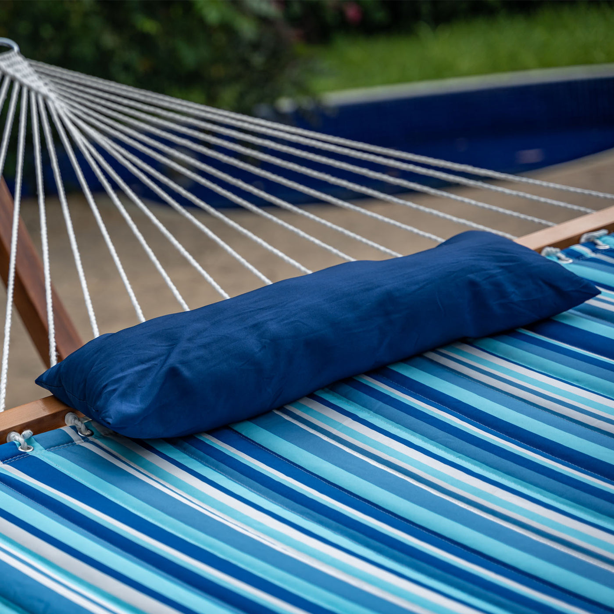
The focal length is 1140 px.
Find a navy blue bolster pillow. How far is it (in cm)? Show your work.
Location: (307, 334)
Edge pixels: (62, 398), (565, 269)
Size in pixels = √((565 − 62)² + (398 − 269)²) = 519 px
Real size ≈ 104.0 cm
Depth = focal length × real size ÷ size in pixels = 1140 × 104.0 ÷ 519 = 228.4 cm
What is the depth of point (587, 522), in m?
1.978
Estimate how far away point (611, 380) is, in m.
2.300
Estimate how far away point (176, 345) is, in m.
2.212
